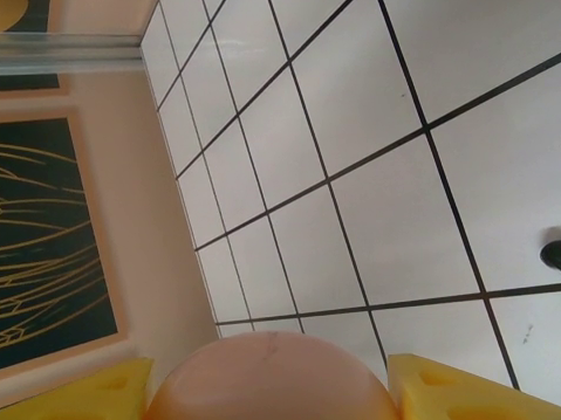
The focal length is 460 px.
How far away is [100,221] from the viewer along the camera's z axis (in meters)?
0.62

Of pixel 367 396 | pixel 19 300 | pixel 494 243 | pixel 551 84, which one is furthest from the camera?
pixel 19 300

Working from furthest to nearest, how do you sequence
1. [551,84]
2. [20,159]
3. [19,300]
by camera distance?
[20,159] > [19,300] > [551,84]

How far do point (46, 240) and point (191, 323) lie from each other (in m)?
0.22

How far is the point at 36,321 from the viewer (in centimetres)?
56.0

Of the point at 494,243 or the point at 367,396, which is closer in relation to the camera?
the point at 367,396

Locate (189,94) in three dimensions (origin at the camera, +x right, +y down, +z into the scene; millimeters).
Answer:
(-107, -135, 535)

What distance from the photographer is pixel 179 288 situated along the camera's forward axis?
65.2cm

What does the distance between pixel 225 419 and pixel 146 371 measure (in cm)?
1.8

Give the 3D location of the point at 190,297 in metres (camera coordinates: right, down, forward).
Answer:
(-0.129, 0.125, 0.655)

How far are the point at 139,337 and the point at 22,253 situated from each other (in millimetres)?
185

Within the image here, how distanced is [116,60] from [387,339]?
0.57 m

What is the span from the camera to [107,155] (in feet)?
2.14

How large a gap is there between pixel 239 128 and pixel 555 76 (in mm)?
294

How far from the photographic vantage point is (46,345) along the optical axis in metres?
0.56

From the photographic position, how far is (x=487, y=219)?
0.822ft

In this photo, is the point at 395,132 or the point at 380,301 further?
the point at 380,301

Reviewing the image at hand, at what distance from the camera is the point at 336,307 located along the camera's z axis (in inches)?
14.78

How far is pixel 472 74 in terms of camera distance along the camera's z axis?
0.24 meters

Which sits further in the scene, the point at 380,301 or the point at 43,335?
the point at 43,335

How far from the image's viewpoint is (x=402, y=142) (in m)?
0.29

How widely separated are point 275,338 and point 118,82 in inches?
26.90

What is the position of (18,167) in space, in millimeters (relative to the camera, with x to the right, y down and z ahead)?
(-345, -55, 592)
